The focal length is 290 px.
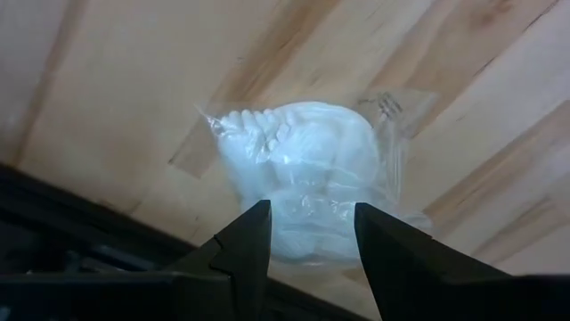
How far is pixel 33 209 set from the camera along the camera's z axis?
12.7 cm

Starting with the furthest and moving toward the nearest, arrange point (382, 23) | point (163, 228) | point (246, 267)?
1. point (163, 228)
2. point (382, 23)
3. point (246, 267)

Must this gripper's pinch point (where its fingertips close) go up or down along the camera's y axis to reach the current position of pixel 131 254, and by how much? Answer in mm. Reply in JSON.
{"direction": "down", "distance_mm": 27}

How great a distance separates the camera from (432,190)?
15.9cm

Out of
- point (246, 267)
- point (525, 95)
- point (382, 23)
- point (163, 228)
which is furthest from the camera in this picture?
point (163, 228)

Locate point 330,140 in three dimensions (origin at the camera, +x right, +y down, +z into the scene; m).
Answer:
(0.018, -0.010, 0.122)

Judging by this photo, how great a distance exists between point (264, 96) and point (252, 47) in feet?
0.067

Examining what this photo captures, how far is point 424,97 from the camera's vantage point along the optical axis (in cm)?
12.8

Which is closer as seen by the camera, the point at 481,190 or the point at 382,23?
the point at 382,23

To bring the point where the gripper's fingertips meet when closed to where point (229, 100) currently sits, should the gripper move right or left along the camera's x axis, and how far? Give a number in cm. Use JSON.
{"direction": "left", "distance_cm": 3.5}

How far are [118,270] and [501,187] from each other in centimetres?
21.1

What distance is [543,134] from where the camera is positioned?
0.143 m

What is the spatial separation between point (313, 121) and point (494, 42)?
8.0 centimetres

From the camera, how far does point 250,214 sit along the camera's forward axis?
0.093m

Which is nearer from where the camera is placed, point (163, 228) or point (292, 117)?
point (292, 117)

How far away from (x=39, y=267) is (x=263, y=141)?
120mm

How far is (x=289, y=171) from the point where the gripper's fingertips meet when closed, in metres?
0.023

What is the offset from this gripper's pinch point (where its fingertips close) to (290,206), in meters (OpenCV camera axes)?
(-0.009, 0.000, 0.020)

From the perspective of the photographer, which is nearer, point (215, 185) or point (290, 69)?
point (290, 69)

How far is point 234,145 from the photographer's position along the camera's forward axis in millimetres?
122

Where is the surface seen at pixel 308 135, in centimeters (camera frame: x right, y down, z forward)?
(0.9, -1.1, 12.1)

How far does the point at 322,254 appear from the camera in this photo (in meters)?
0.145

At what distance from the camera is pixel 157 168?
138mm

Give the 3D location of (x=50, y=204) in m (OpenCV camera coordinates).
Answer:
(-0.110, 0.019, 0.132)

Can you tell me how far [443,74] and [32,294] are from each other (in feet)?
0.466

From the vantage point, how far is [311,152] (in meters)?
0.122

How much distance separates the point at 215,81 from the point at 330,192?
6.8 centimetres
